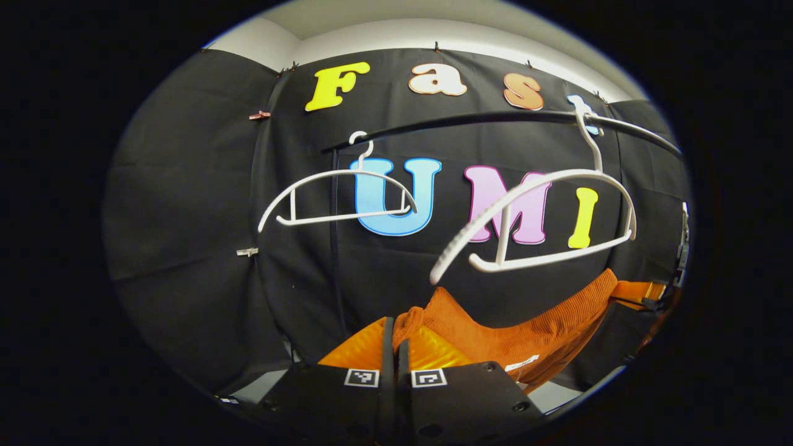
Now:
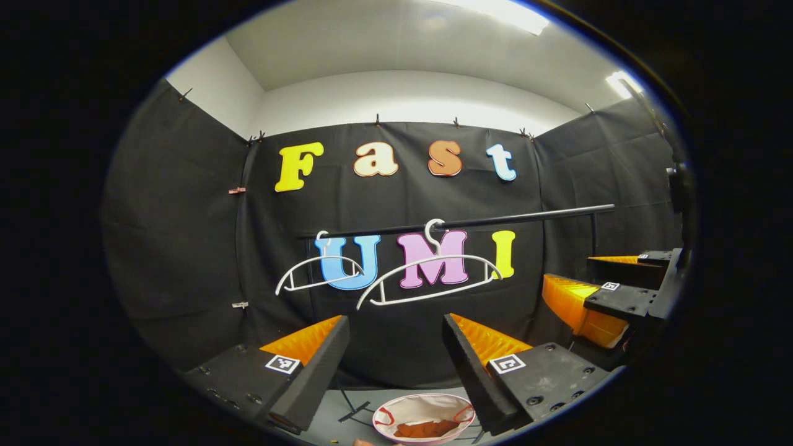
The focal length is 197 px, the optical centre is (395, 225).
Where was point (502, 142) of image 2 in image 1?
[581, 96]
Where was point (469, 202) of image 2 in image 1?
[553, 144]
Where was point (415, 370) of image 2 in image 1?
hidden
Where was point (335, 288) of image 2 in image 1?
[368, 231]
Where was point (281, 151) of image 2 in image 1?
[317, 73]
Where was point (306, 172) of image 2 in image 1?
[346, 89]
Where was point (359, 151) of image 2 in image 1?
[416, 70]
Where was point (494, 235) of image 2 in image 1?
[578, 191]
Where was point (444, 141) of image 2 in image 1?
[520, 75]
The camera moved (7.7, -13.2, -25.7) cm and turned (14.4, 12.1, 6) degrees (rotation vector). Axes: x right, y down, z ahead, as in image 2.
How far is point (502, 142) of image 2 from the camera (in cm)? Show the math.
Match in image 1: (581, 96)
Lens distortion: too large to triangulate
Depth ≈ 110.9 cm
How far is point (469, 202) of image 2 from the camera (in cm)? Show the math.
Match in image 1: (553, 144)
Lens distortion: too large to triangulate
Depth ≈ 104.3 cm
